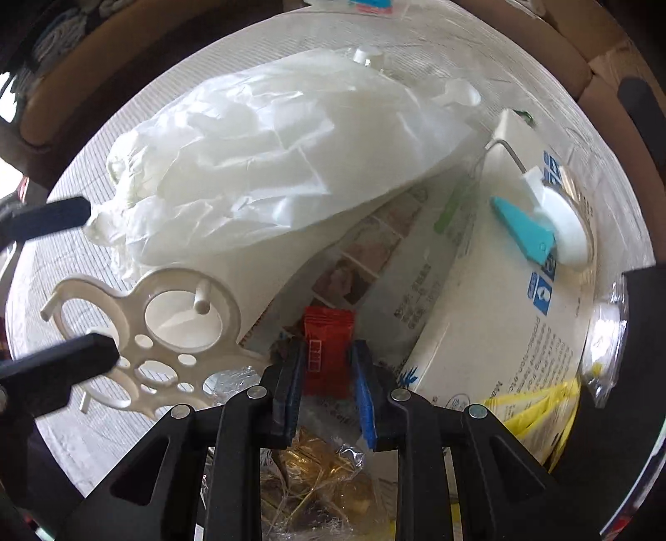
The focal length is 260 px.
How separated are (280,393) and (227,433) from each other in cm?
2.3

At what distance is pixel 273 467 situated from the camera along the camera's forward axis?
0.303 feet

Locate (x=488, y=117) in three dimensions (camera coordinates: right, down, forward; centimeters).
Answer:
(11.4, -11.3, 13.0)

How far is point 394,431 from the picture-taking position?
0.204ft

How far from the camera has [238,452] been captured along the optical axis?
50mm

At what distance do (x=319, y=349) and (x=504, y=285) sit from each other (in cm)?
9.4

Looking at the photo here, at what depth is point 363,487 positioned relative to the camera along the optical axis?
0.301ft

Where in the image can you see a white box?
(491,291)

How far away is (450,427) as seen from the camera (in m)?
0.061

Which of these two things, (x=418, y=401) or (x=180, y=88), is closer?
(x=418, y=401)

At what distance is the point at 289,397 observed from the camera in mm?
73

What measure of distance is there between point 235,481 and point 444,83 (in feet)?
0.761

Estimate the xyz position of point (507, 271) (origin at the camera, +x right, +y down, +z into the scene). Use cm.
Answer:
(8.8, -0.2, 10.4)

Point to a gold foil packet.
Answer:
(316, 470)

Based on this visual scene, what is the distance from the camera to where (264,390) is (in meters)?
0.073

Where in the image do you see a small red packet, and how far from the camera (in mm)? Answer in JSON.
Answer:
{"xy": [328, 354], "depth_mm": 107}

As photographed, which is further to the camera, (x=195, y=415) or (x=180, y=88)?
(x=180, y=88)

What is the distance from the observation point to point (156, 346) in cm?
8.2
